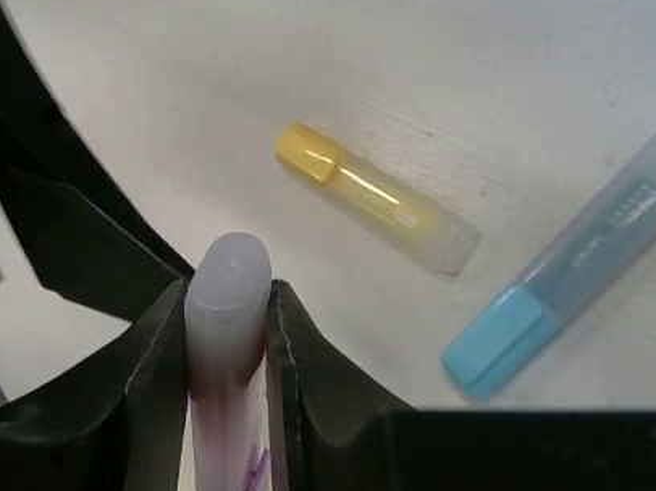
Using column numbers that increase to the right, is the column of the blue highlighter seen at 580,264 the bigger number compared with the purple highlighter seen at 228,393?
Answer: yes
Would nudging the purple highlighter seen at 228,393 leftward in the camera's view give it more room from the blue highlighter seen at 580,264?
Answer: yes
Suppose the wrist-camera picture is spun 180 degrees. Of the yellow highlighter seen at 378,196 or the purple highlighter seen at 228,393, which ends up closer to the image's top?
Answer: the purple highlighter
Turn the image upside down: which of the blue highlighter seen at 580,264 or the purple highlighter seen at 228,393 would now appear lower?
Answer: the blue highlighter
